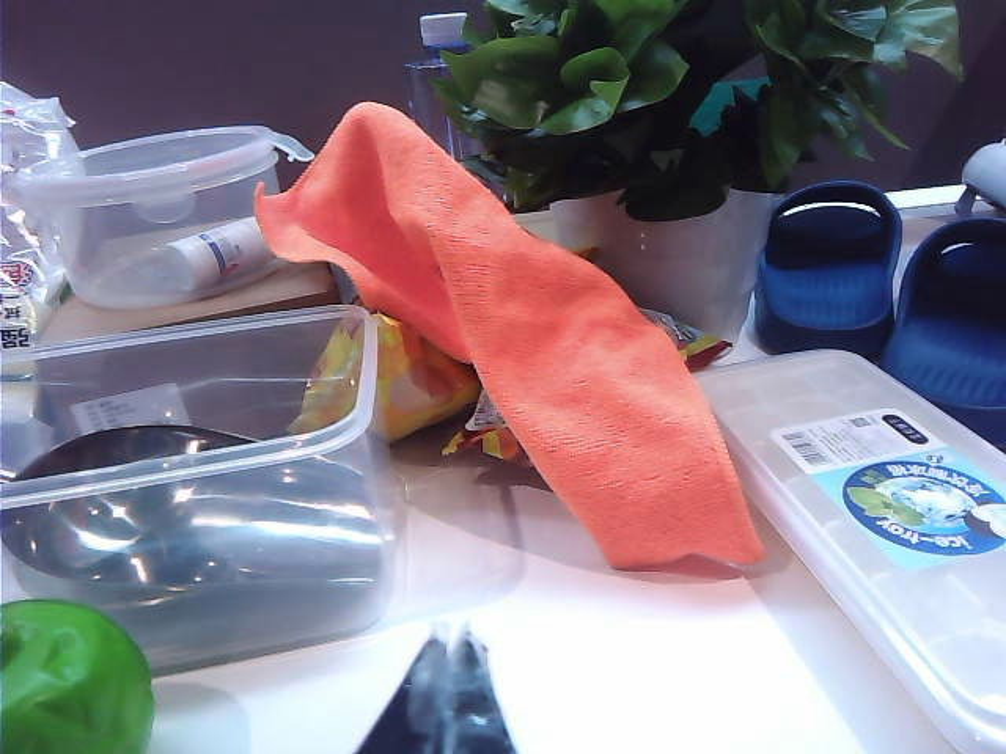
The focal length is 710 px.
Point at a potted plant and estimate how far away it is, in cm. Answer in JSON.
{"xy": [609, 101], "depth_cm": 31.6}
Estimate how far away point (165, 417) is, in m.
0.431
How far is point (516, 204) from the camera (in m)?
0.397
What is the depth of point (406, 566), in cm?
34.7
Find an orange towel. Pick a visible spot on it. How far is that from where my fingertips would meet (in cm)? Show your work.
Where the fingertips would meet: pixel (445, 652), depth ≈ 9.6 cm
Orange towel: pixel (591, 385), depth ≈ 33.0 cm
Ahead = object depth − fingertip depth = 33.0 − 9.6 = 23.4 cm
Right of the fingertips ≈ 4.6 cm
Down from the fingertips ≈ -3.2 cm
Distance = √(ahead² + right² + down²) = √(23.4² + 4.6² + (-3.2)²) = 24.1 cm
